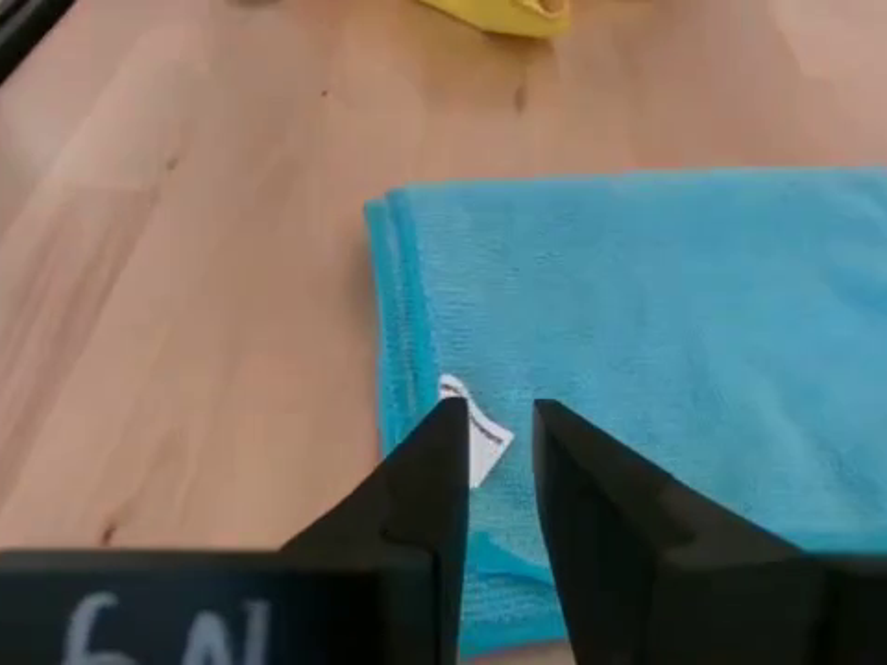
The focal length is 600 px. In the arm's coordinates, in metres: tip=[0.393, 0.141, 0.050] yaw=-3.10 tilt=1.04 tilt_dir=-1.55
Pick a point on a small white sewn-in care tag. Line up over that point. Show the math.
Small white sewn-in care tag: at (492, 436)
Spot straight below the gripper: (478, 538)
Error right in the image ≈ 0.004 m
Error up in the image ≈ 0.028 m
Image right, in the arm's axes = (cos(yaw), sin(yaw)) = (cos(-3.10), sin(-3.10)) = (-0.999, -0.042)
Image up, in the arm's axes = (-sin(yaw), cos(yaw)) = (0.042, -0.999)
Move = error right · image right + error up · image up = 0.004 · (-0.999, -0.042) + 0.028 · (0.042, -0.999) = (-0.003, -0.028) m
New position = tip + move = (0.393, 0.141) + (-0.003, -0.028) = (0.390, 0.113) m
Length of the move = √((-0.003)² + (-0.028)²) = 0.028 m
Lined up already (within 0.02 m)? 0.028 ≥ 0.02, so no
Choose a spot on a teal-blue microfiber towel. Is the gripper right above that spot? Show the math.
Teal-blue microfiber towel: at (743, 311)
Spot straight below the gripper: (478, 538)
Error right in the image ≈ 0.092 m
Error up in the image ≈ 0.077 m
Image right, in the arm's axes = (cos(yaw), sin(yaw)) = (cos(-3.10), sin(-3.10)) = (-0.999, -0.042)
Image up, in the arm's axes = (-sin(yaw), cos(yaw)) = (0.042, -0.999)
Move = error right · image right + error up · image up = 0.092 · (-0.999, -0.042) + 0.077 · (0.042, -0.999) = (-0.089, -0.081) m
New position = tip + move = (0.393, 0.141) + (-0.089, -0.081) = (0.304, 0.060) m
Length of the move = √((-0.089)² + (-0.081)²) = 0.120 m
Lined up (within 0.02 m)? 0.120 ≥ 0.02, so no
